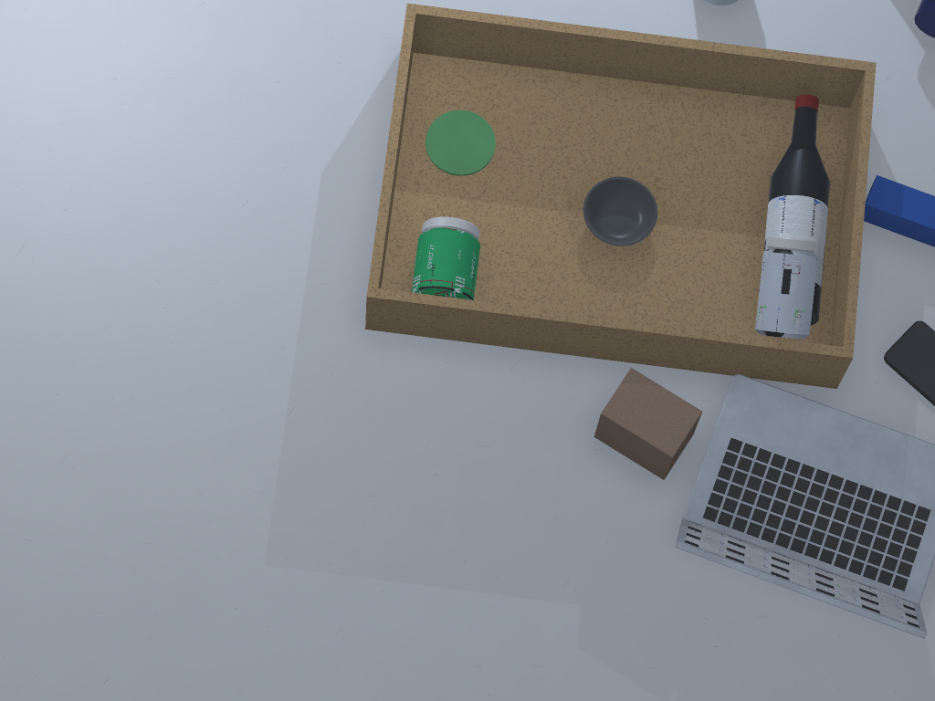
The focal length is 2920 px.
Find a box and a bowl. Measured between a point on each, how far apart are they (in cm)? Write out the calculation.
Box: pixel (647, 423), depth: about 356.3 cm
Bowl: pixel (620, 211), depth: about 375.1 cm
Difference across the image: about 26.9 cm
Depth difference = 375.1 - 356.3 = 18.8 cm
Straight-line distance = sqrt(difference across the image^2 + depth difference^2) = sqrt(26.9^2 + 18.8^2) = 32.8 cm
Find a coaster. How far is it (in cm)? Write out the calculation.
Location: (460, 142)
Edge pixels: (425, 143), (495, 143)
Apparent size = 495 - 425 = 70 px
Real size: about 9.0 cm
Distance from the camera = focal length * real size / apparent size = 2920 * 9.0 / 70 = 375.4 cm
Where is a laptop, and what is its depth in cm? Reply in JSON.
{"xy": [816, 504], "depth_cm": 362.8}
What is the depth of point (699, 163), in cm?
378.2
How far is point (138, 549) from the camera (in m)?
3.583
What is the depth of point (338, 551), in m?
3.594
